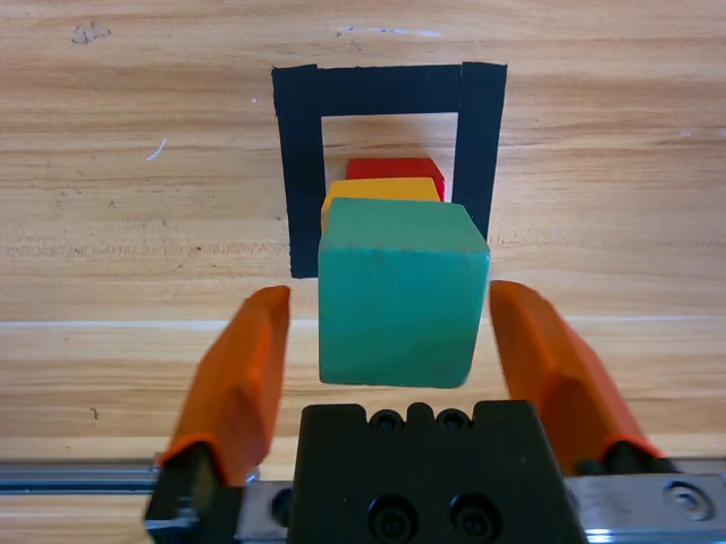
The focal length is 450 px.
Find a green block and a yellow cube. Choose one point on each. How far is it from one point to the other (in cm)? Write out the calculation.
Green block: pixel (404, 263), depth ≈ 10.4 cm
Yellow cube: pixel (379, 187), depth ≈ 17.0 cm
Offset across the image ≈ 3.1 cm
Depth offset = 17.0 - 10.4 = 6.6 cm
Straight-line distance = √(offset across the image² + depth offset²) = √(3.1² + 6.6²) = 7.3 cm
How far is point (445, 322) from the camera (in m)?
0.11
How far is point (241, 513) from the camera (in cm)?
7.2
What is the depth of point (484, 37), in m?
0.19
